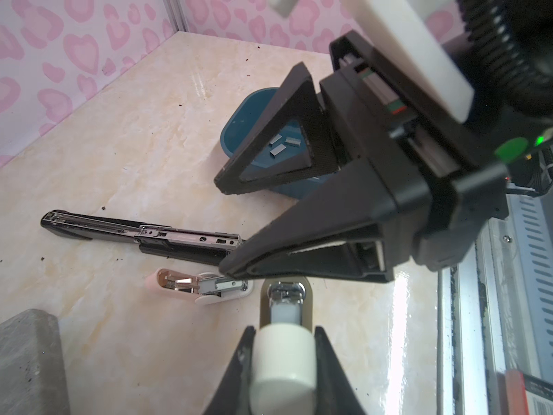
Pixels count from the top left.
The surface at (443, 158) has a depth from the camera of 6.9 centimeters.
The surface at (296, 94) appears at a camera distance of 11.1 centimeters.
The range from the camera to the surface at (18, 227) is 35.1 centimeters.
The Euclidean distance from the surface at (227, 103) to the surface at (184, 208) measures 24.5 centimeters.
